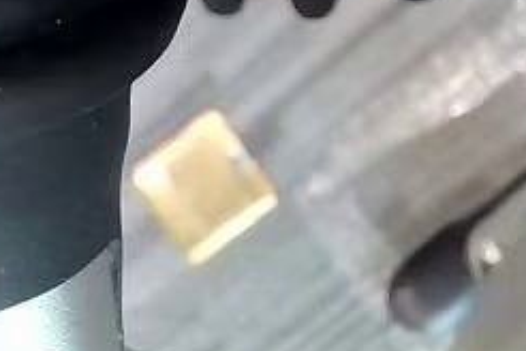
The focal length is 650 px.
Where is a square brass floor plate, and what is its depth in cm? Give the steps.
Location: (206, 189)
Edge pixels: (170, 139), (239, 237)
Apparent size = √((239 - 170)² + (237 - 139)²) = 120 px
Actual size ≈ 11.0 cm
Depth = focal length · actual size / apparent size = 650 · 11.0 / 120 = 59.6 cm
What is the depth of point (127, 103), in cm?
7.0
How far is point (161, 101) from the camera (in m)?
0.614
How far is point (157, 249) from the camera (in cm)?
60.1
